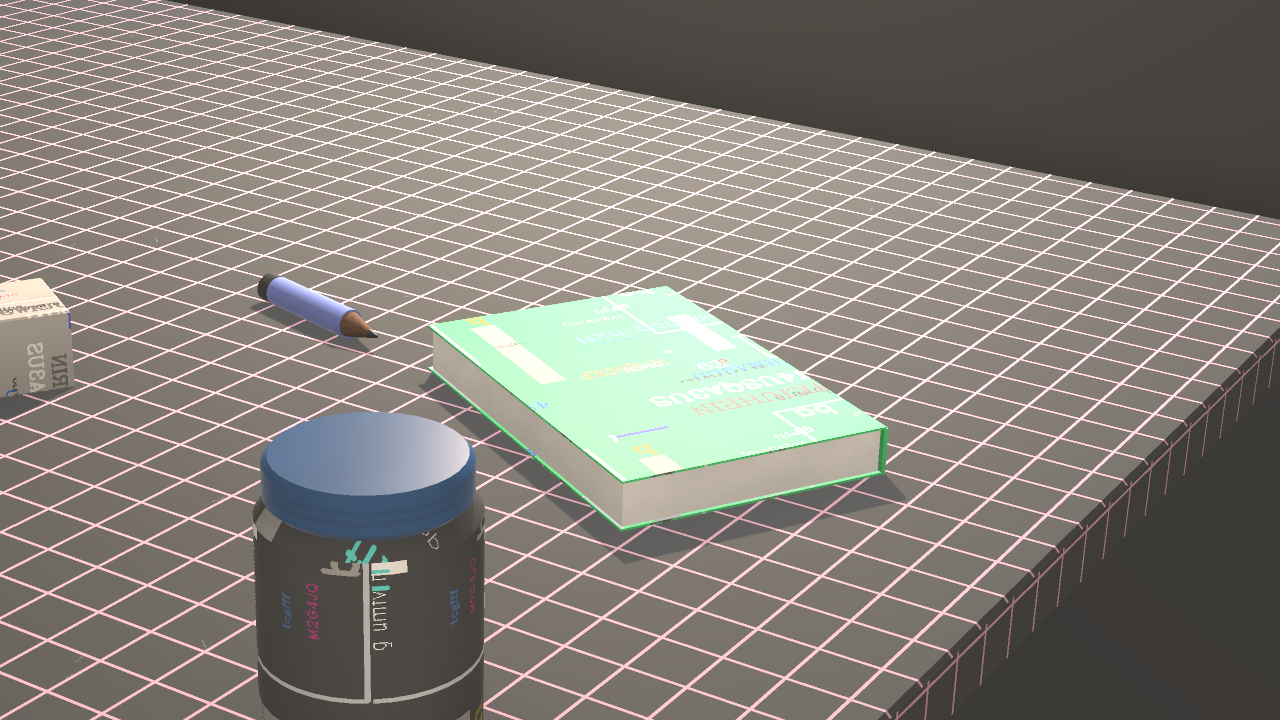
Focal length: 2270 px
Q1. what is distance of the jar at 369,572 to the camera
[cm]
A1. 67.7 cm

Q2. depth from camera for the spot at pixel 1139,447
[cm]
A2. 97.9 cm

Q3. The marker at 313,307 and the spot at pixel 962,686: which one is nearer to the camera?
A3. the spot at pixel 962,686

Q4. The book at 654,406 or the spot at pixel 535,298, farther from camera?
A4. the spot at pixel 535,298

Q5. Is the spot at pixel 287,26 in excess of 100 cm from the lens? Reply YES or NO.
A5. YES

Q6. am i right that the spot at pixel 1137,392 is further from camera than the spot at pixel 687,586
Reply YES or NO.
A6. YES

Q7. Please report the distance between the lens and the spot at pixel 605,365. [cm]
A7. 98.8 cm

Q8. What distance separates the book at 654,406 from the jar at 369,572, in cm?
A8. 28.9 cm

